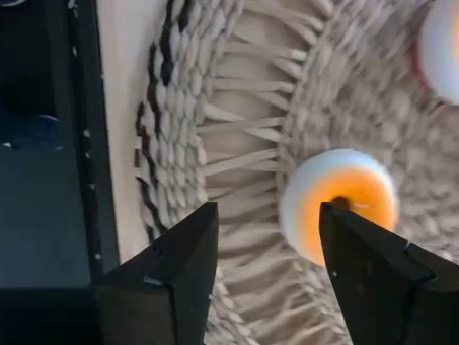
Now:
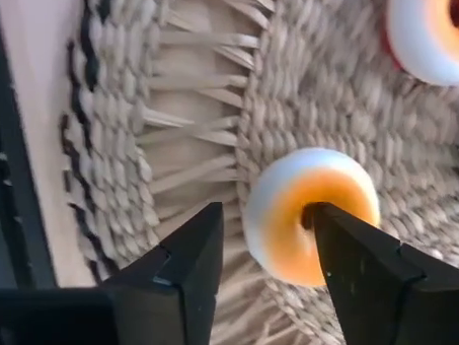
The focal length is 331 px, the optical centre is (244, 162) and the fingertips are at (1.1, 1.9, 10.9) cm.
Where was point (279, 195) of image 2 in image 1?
[311, 187]
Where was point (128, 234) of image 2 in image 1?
[181, 208]
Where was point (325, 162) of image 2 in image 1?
[354, 163]
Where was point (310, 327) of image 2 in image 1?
[326, 307]
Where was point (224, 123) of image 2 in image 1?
[271, 121]
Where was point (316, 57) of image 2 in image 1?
[354, 72]
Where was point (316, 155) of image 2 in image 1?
[347, 156]
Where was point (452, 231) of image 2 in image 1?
out of view
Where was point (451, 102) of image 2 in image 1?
out of view
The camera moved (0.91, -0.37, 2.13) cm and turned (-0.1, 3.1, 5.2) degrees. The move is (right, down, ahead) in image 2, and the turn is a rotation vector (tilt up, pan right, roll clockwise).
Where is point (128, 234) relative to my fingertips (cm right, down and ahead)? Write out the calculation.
Same point in image 1: (181, 208)
Lens distortion: small
With the camera's turn undone = (181, 208) rotated by (0.1, -3.1, -5.2) degrees = (167, 214)
Disparity in x = 167 - 128 = 39 px
Pixels from centre = 167 - 244 = -77 px
Depth = (focal length * move right - pixels from centre * move ahead) / disparity = (331 * 0.91 - (-77) * 2.13) / 39 = (301.21 - (-164.01)) / 39 = 465.22 / 39 = 11.9 cm
Right of the camera = (x - centre x) * depth / focal length = (128 - 244) * 11.9 / 331 = -4.2 cm
Down from the camera = (y - centre y) * depth / focal length = (234 - 162) * 11.9 / 331 = 2.6 cm
Offset = (right, down, depth) - fingertips = (-4.2, 2.6, 11.9) - (1.1, 1.9, 10.9) = (-5.3, 0.7, 1.0) cm
Between the fingers? no
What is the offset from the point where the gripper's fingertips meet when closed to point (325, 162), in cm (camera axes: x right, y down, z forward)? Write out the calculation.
Same point in image 1: (354, 163)
Lens distortion: small
With the camera's turn undone = (354, 163) rotated by (0.1, -3.1, -5.2) degrees = (334, 153)
Disparity in x = 334 - 325 = 9 px, too small to triangulate
Depth by eye: about 10.9 cm
Right of the camera = (x - centre x) * depth / focal length = (325 - 244) * 10.9 / 331 = 2.7 cm
Down from the camera = (y - centre y) * depth / focal length = (162 - 162) * 10.9 / 331 = 0.0 cm
Offset = (right, down, depth) - fingertips = (2.7, 0.0, 10.9) - (1.1, 1.9, 10.9) = (1.6, -1.9, 0.0) cm
Between the fingers? maybe
